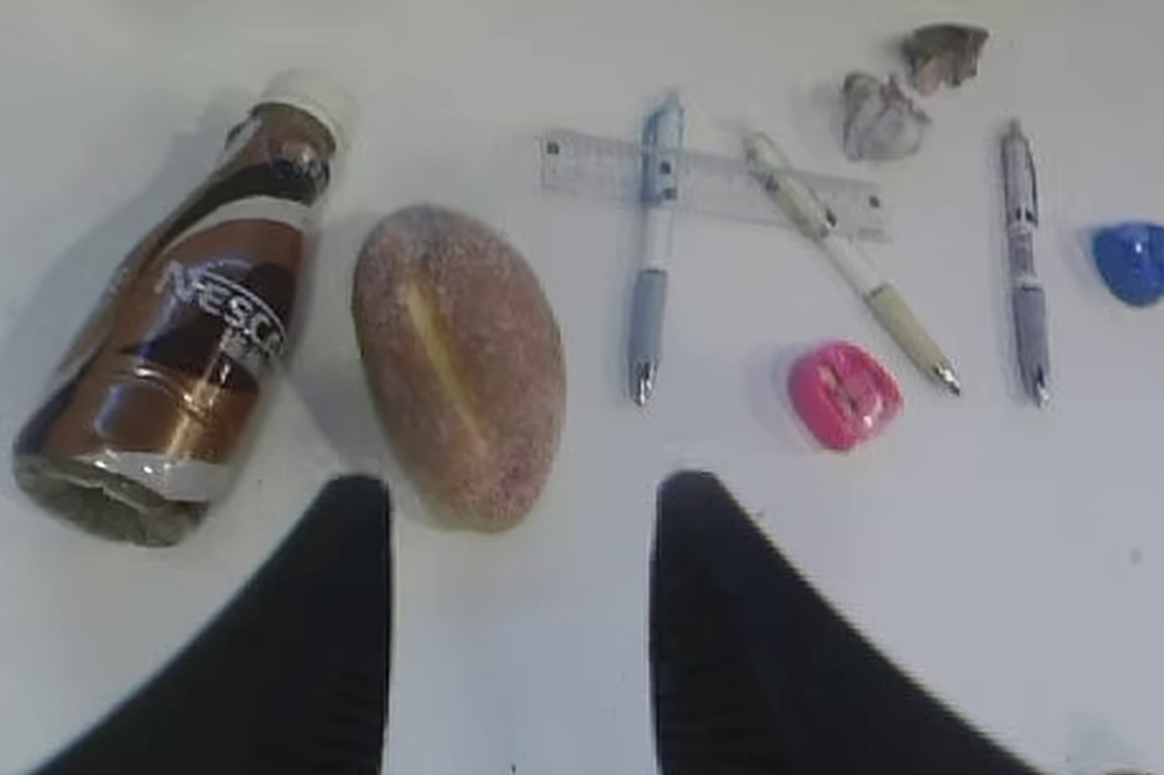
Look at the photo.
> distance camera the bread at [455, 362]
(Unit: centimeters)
38.4 centimeters
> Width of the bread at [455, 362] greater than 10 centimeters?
No
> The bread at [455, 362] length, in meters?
0.110 meters
